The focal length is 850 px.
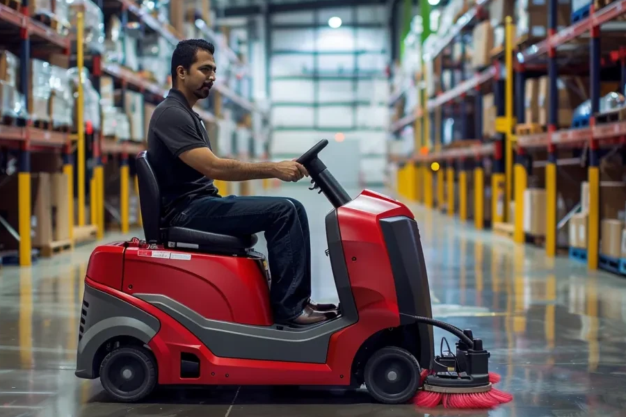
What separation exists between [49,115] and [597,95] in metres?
6.16

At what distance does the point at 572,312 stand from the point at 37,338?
12.1 ft

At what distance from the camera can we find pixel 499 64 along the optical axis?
13.6m

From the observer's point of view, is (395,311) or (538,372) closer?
(395,311)

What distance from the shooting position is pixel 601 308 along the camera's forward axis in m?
6.36

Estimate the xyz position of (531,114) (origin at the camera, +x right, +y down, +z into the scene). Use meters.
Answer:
(2.94, -1.27, 11.53)

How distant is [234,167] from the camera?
352 cm

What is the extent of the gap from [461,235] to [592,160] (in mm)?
4835

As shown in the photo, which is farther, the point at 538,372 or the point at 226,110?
the point at 226,110

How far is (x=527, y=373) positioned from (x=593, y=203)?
17.4 feet

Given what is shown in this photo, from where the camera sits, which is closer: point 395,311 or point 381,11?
point 395,311

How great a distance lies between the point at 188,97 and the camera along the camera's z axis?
148 inches

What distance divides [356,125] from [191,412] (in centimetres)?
4055

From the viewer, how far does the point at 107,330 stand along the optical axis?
3.54 meters

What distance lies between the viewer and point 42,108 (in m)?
9.65

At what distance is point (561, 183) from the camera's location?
10.8m

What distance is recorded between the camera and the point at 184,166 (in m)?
3.66

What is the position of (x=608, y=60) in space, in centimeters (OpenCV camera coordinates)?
(390, -195, 1131)

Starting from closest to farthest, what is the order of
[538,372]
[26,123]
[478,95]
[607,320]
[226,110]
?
[538,372] < [607,320] < [26,123] < [478,95] < [226,110]

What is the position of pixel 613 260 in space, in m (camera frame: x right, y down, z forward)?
(3.01, 0.52, 8.57)

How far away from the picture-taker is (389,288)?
343 cm

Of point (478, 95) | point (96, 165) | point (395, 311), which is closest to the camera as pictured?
point (395, 311)

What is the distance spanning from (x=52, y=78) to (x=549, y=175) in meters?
6.08
